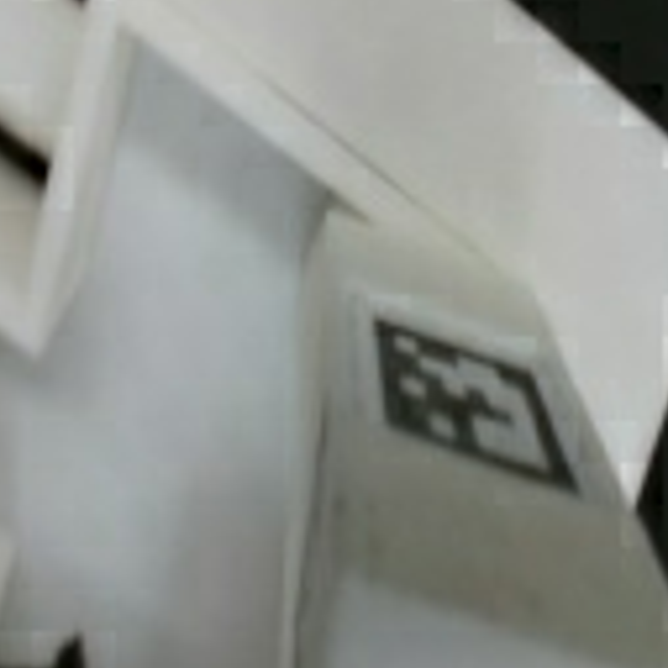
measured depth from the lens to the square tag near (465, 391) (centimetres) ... 9
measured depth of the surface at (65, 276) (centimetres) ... 13
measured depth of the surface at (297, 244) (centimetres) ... 15
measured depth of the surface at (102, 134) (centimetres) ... 14
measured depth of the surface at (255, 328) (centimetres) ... 16
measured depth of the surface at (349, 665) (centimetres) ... 6
